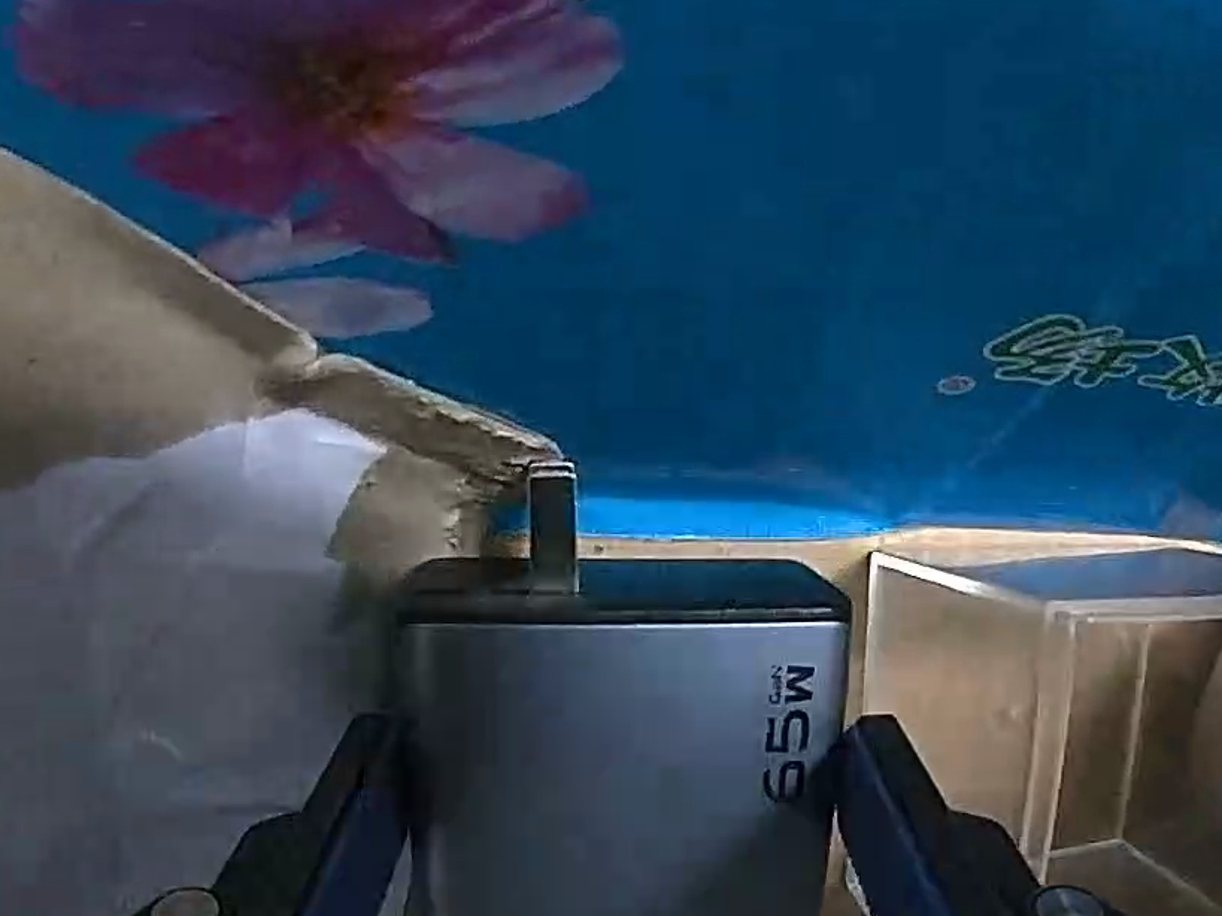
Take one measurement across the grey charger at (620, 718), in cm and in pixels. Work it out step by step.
Actual span ≈ 5.5 cm
Edges: (399, 718), (842, 718)
Span in pixels = 842 − 399 = 443 px
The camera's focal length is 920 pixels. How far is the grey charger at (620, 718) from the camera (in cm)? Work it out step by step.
Distance = focal length × actual span / span in pixels = 920 × 5.5 / 443 = 11.4 cm
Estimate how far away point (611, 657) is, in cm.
10.8
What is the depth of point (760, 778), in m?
0.111
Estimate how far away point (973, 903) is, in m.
0.075
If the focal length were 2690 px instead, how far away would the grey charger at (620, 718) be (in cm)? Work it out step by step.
Distance = focal length × actual span / span in pixels = 2690 × 5.5 / 443 = 33.4 cm
